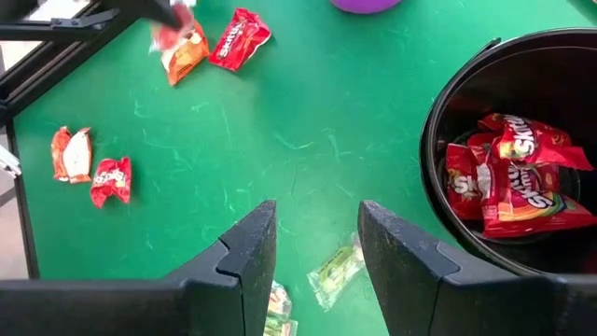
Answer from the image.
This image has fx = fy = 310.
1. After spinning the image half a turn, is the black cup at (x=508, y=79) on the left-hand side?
yes
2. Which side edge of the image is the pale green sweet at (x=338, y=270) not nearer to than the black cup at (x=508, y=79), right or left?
right
